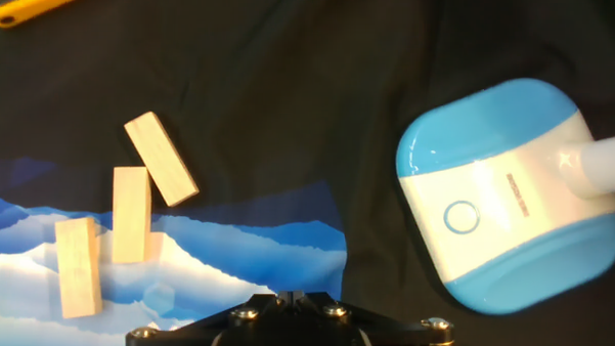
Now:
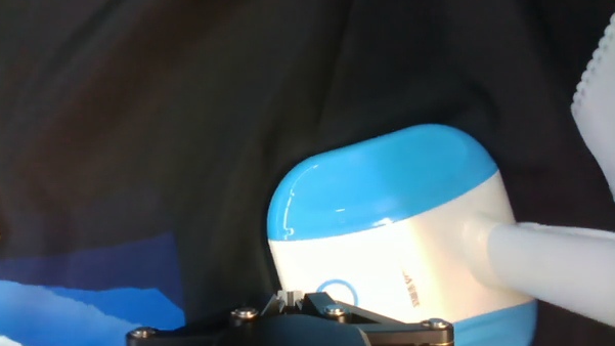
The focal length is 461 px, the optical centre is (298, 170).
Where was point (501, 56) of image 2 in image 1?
[569, 21]
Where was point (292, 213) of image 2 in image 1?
[416, 155]
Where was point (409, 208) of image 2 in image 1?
[511, 142]
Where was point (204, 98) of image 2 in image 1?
[339, 76]
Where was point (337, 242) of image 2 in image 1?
[456, 172]
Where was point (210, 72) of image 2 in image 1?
[341, 56]
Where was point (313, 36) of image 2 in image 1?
[417, 20]
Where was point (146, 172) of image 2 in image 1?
[301, 135]
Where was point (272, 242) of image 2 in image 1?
[401, 178]
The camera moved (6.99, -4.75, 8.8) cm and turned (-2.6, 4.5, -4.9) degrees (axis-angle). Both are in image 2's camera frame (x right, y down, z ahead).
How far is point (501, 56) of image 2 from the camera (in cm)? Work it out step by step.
Match in image 1: (569, 21)
Lens distortion: small
Corrected for the turn = (569, 21) rotated by (2.6, -4.5, 4.9) degrees = (538, 26)
Parallax in x = 538 - 501 = 37 px
Pixels from centre = 538 - 298 = 240 px
Depth = (focal length * move right - pixels from centre * move ahead) / parallax = (461 * 6.99 - 240 * 8.8) / 37 = (3222.39 - 2112) / 37 = 1110.39 / 37 = 30.0 cm
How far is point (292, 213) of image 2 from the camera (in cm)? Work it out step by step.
Match in image 1: (416, 155)
Lens distortion: small
Corrected for the turn = (416, 155) rotated by (2.6, -4.5, 4.9) degrees = (380, 143)
Parallax in x = 380 - 292 = 88 px
Pixels from centre = 380 - 298 = 82 px
Depth = (focal length * move right - pixels from centre * move ahead) / parallax = (461 * 6.99 - 82 * 8.8) / 88 = (3222.39 - 721.6) / 88 = 2500.79 / 88 = 28.4 cm
